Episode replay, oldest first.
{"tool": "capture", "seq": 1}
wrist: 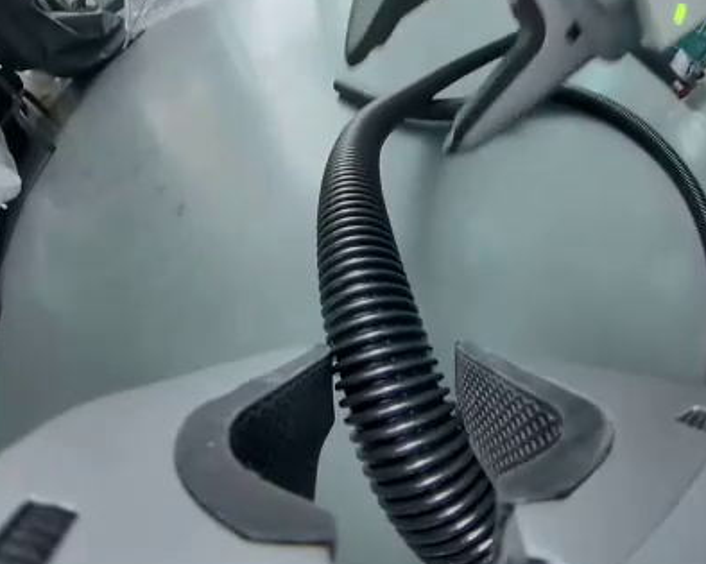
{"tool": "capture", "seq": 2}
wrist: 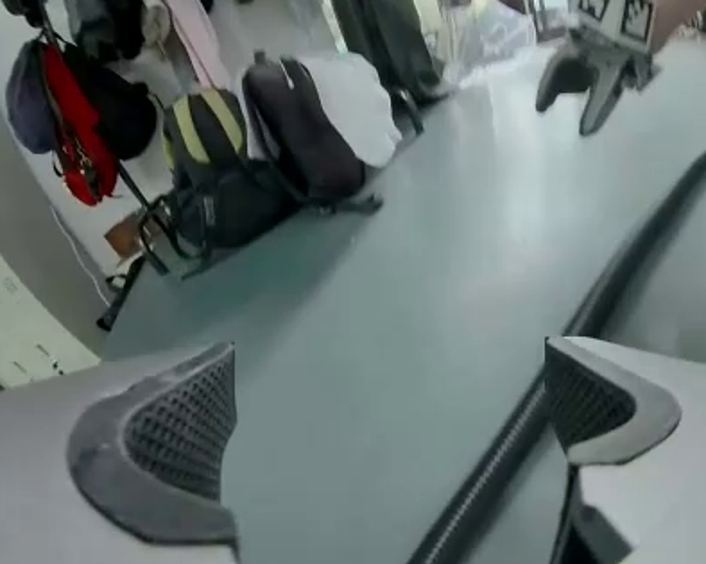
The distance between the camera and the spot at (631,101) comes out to 0.481 metres.
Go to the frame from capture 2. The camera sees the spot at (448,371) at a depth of 0.330 metres.
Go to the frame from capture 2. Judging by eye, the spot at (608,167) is 0.393 metres from the camera.
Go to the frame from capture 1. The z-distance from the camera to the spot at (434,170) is 0.328 metres.
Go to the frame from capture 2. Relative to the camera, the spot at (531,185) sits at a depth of 0.469 metres.
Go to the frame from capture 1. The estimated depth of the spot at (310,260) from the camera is 0.330 metres.
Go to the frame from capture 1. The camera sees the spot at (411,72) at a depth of 0.380 metres.
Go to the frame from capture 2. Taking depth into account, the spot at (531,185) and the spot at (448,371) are 0.429 metres apart.
